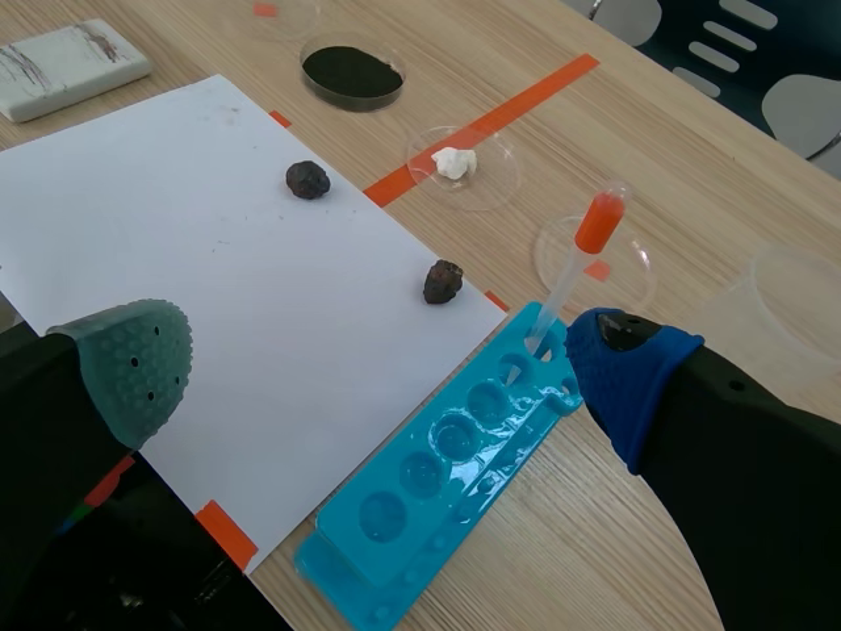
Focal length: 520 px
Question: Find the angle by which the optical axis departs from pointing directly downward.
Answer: 32 degrees

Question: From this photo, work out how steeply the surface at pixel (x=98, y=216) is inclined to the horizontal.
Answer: 1 degree

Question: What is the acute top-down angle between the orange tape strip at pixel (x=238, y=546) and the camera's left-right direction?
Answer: 42 degrees

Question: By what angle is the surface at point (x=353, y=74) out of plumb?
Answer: 88 degrees

